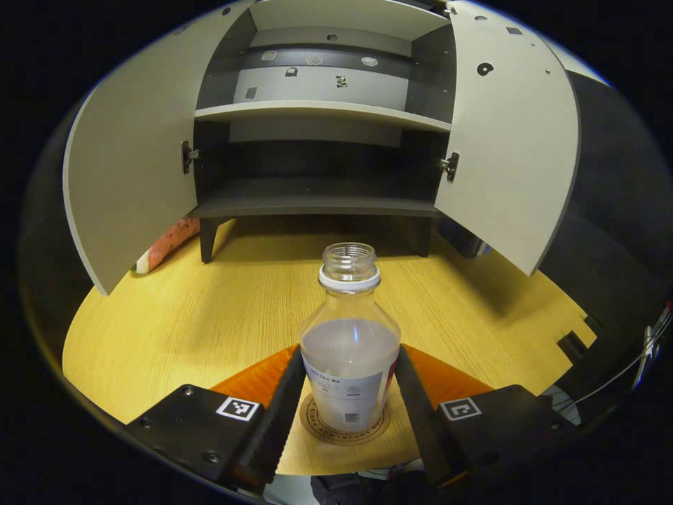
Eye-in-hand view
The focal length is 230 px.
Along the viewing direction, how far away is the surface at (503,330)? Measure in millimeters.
254 mm

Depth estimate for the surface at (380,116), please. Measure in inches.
11.8 in

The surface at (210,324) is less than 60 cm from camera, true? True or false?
true

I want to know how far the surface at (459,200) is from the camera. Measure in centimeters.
29.9 cm

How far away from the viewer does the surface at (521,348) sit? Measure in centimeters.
21.7 cm

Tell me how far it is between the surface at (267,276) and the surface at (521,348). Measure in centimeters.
42.1 cm

